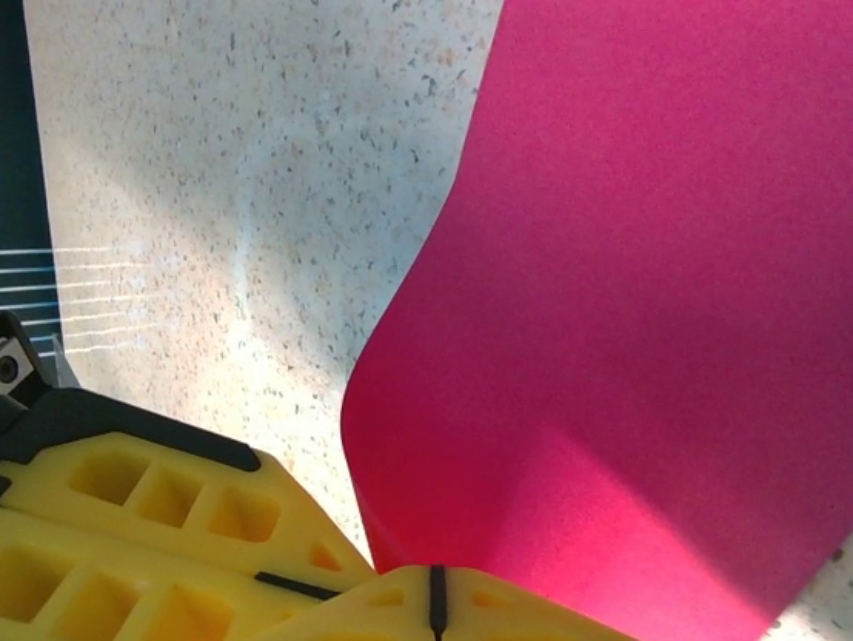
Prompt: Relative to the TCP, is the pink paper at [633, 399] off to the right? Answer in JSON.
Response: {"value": true}

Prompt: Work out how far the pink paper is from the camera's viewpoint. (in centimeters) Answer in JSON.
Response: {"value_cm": 10.5}

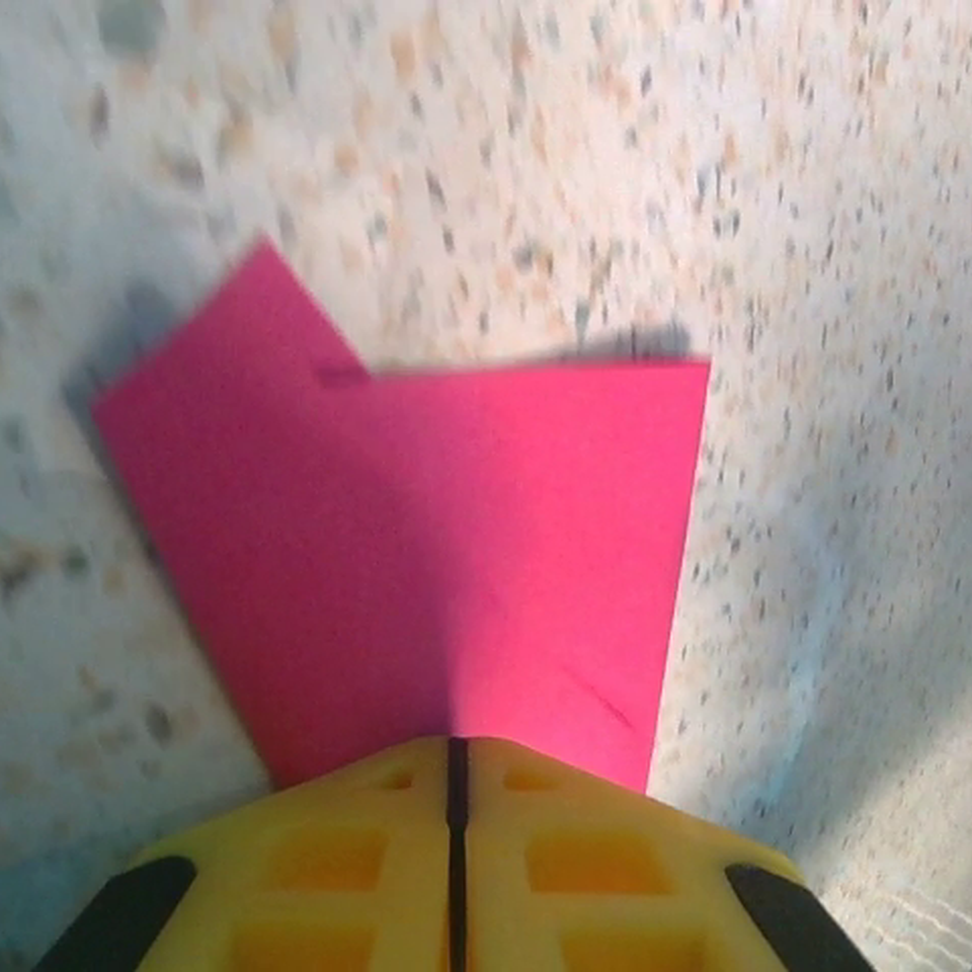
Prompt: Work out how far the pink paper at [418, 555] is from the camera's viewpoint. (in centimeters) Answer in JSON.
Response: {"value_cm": 8.2}

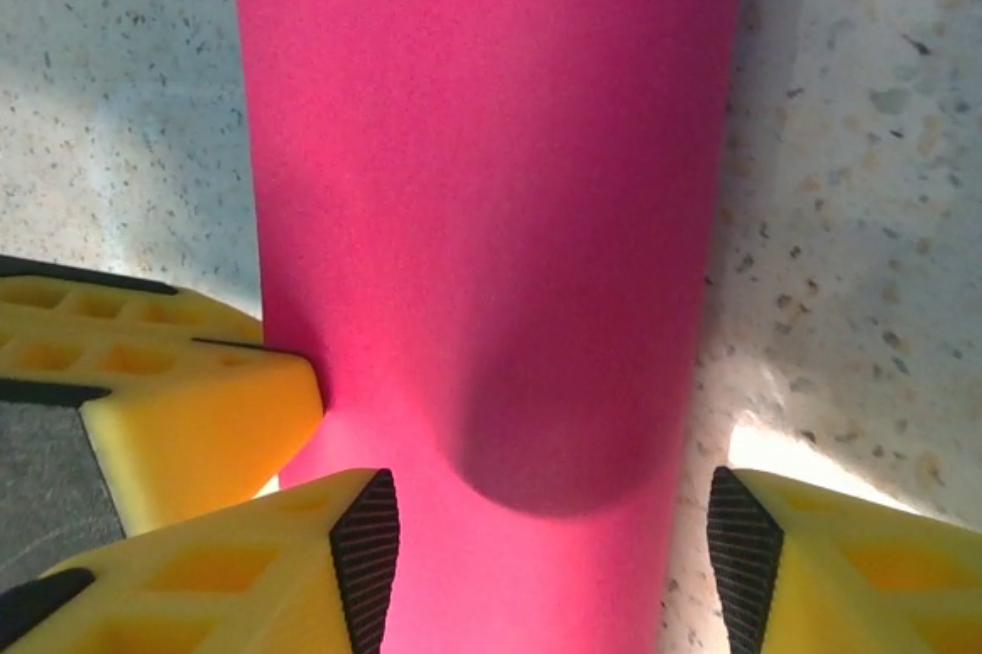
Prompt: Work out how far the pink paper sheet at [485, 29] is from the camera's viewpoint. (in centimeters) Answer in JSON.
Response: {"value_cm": 7.8}

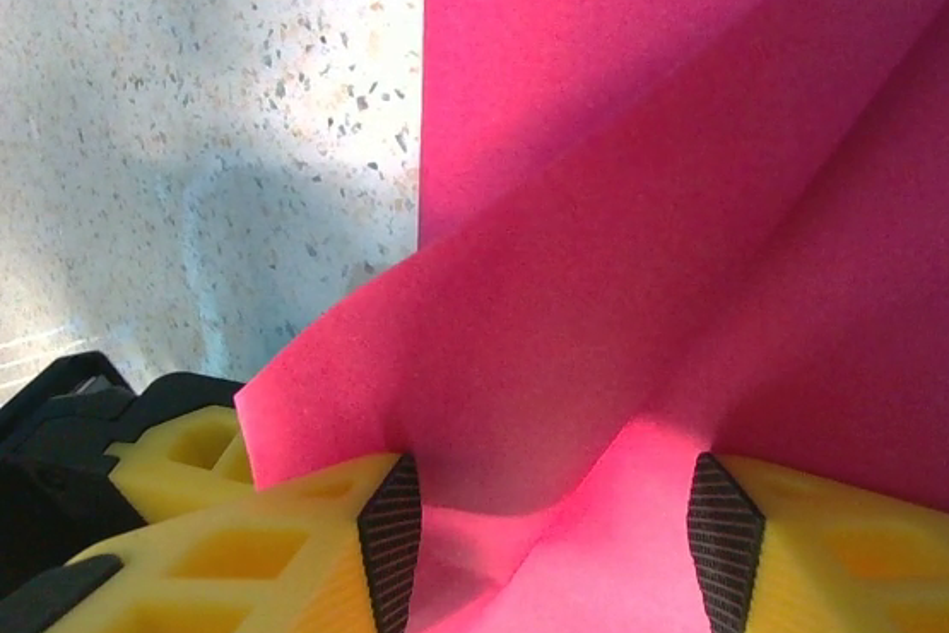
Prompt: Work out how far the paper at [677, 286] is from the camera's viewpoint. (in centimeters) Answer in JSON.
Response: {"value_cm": 8.1}

